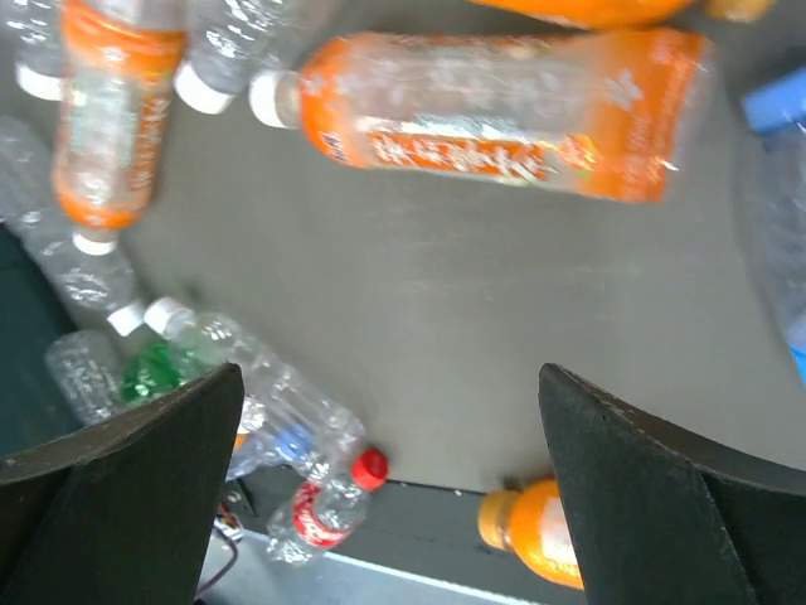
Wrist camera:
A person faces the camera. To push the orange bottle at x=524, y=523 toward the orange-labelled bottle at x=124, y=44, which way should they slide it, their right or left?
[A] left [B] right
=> B
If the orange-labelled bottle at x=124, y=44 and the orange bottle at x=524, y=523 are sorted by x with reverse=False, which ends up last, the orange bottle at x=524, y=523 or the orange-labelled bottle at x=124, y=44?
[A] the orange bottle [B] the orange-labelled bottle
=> A
